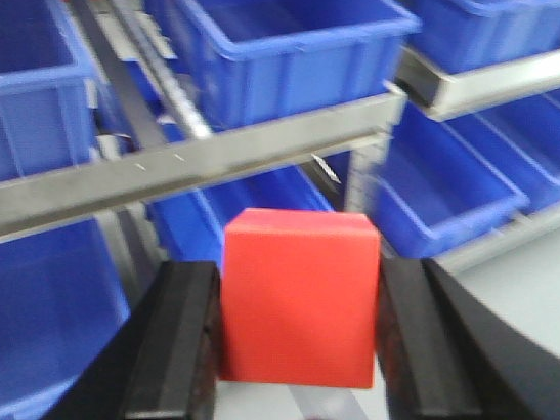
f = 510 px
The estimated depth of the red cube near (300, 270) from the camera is 10.9 cm.
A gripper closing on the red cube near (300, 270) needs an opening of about 3.4 cm.
